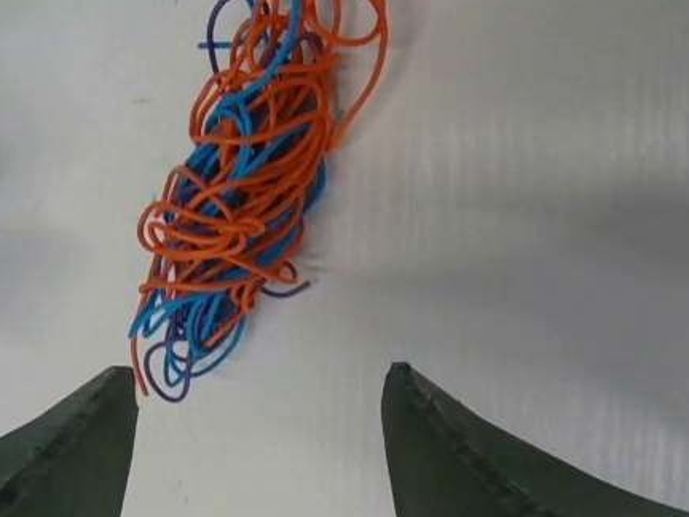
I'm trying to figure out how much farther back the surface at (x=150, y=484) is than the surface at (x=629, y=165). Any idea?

110mm

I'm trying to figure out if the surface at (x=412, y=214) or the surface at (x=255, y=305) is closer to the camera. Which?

the surface at (x=412, y=214)

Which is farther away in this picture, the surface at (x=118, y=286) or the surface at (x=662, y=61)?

the surface at (x=118, y=286)

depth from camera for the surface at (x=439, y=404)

115mm

